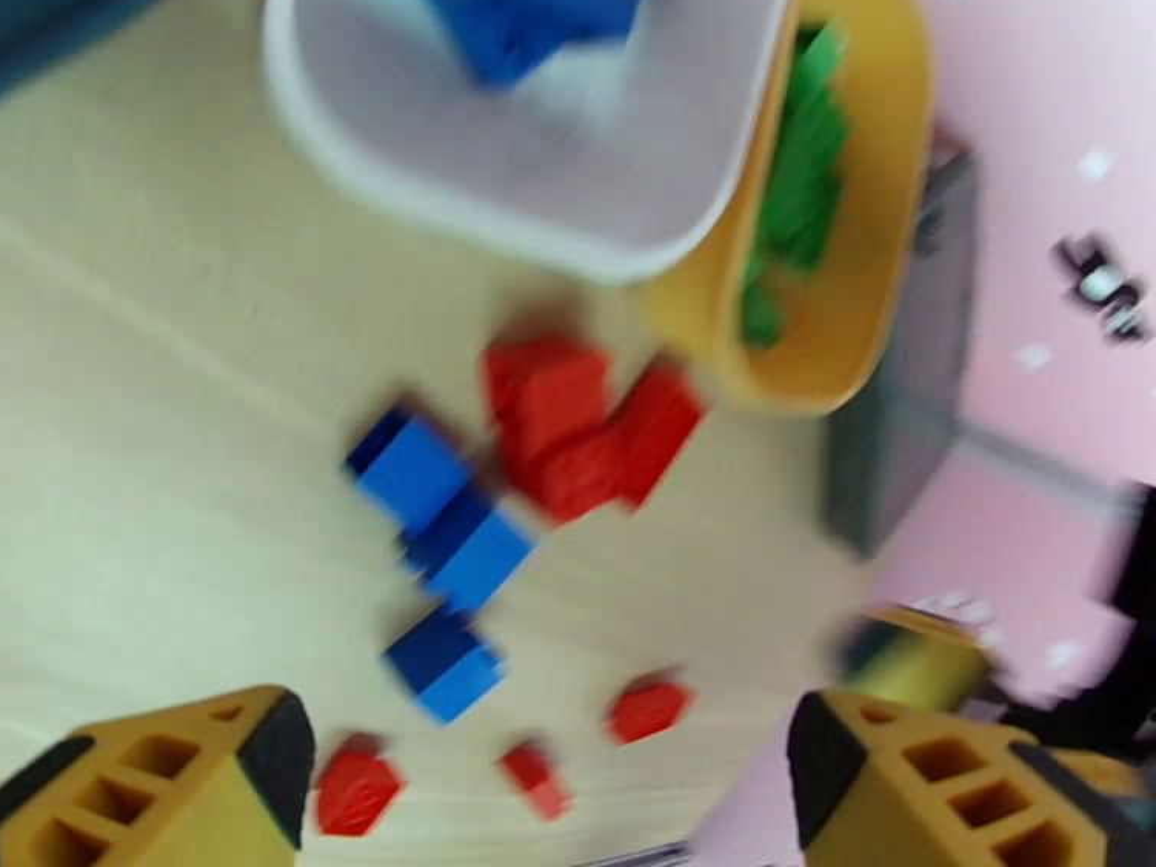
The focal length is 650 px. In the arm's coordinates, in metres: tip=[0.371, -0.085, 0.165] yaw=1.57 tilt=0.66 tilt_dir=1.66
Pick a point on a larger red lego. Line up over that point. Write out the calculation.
Larger red lego: pixel (357, 784)
Spot straight below the gripper: (262, 405)
Error right in the image ≈ -0.008 m, ignoring height (the point only appears right of the landing spot because of the viewpoint)
Error up in the image ≈ -0.189 m
Image right, in the arm's axes = (cos(yaw), sin(yaw)) = (cos(1.57), sin(1.57)) = (0.001, 1.000)
Image up, in the arm's axes = (-sin(yaw), cos(yaw)) = (-1.000, 0.001)
Move = error right × image right + error up × image up = -0.008 × (0.001, 1.000) + (-0.189) × (-1.000, 0.001) = (0.189, -0.008) m
New position = tip + move = (0.371, -0.085) + (0.189, -0.008) = (0.560, -0.093) m
Distance to move = √(0.189² + (-0.008)²) = 0.189 m
Lined up to begin with (within 0.02 m)? 0.189 ≥ 0.02, so no
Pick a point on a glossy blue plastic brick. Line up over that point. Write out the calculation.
Glossy blue plastic brick: pixel (470, 550)
Spot straight below the gripper: (262, 405)
Error right in the image ≈ 0.060 m
Error up in the image ≈ -0.064 m
Image right, in the arm's axes = (cos(yaw), sin(yaw)) = (cos(1.57), sin(1.57)) = (0.001, 1.000)
Image up, in the arm's axes = (-sin(yaw), cos(yaw)) = (-1.000, 0.001)
Move = error right × image right + error up × image up = 0.060 × (0.001, 1.000) + (-0.064) × (-1.000, 0.001) = (0.064, 0.060) m
New position = tip + move = (0.371, -0.085) + (0.064, 0.060) = (0.435, -0.025) m
Distance to move = √(0.064² + 0.060²) = 0.088 m
Lined up to begin with (within 0.02 m)? 0.088 ≥ 0.02, so no
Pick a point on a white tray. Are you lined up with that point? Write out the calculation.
White tray: pixel (598, 173)
Spot straight below the gripper: (262, 405)
Error right in the image ≈ 0.131 m
Error up in the image ≈ 0.068 m
Image right, in the arm's axes = (cos(yaw), sin(yaw)) = (cos(1.57), sin(1.57)) = (0.001, 1.000)
Image up, in the arm's axes = (-sin(yaw), cos(yaw)) = (-1.000, 0.001)
Move = error right × image right + error up × image up = 0.131 × (0.001, 1.000) + 0.068 × (-1.000, 0.001) = (-0.068, 0.131) m
New position = tip + move = (0.371, -0.085) + (-0.068, 0.131) = (0.303, 0.046) m
Distance to move = √((-0.068)² + 0.131²) = 0.148 m
Lined up (within 0.02 m)? 0.148 ≥ 0.02, so no
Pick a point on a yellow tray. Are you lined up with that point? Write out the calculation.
Yellow tray: pixel (828, 348)
Spot straight below the gripper: (262, 405)
Error right in the image ≈ 0.287 m
Error up in the image ≈ -0.024 m, ignoring height (the point only appears above the landing spot because of the viewpoint)
Image right, in the arm's axes = (cos(yaw), sin(yaw)) = (cos(1.57), sin(1.57)) = (0.001, 1.000)
Image up, in the arm's axes = (-sin(yaw), cos(yaw)) = (-1.000, 0.001)
Move = error right × image right + error up × image up = 0.287 × (0.001, 1.000) + (-0.024) × (-1.000, 0.001) = (0.024, 0.287) m
New position = tip + move = (0.371, -0.085) + (0.024, 0.287) = (0.395, 0.202) m
Distance to move = √(0.024² + 0.287²) = 0.288 m
Lined up (within 0.02 m)? 0.288 ≥ 0.02, so no
